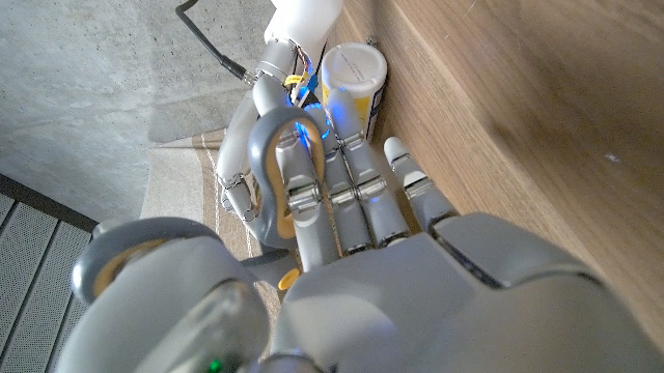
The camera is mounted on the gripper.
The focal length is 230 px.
**Camera distance of the surface at (132, 149)?**
1123 millimeters.

**How far off is the surface at (60, 241) from whoever took this picture?**
1264 millimeters.

**Distance from the surface at (70, 36) to the surface at (196, 174)?**
536 millimeters.

**Which is farther away in this picture, the surface at (166, 164) or the surface at (144, 40)?**
The surface at (166, 164).

**How much distance separates the camera from the surface at (196, 174)?**
998 millimeters.

**Along the viewing direction, how far away is the surface at (70, 36)?**
747 millimeters.

**How far apart are the surface at (132, 149) and the surface at (60, 241) in real space, point to point?**
688 millimeters.

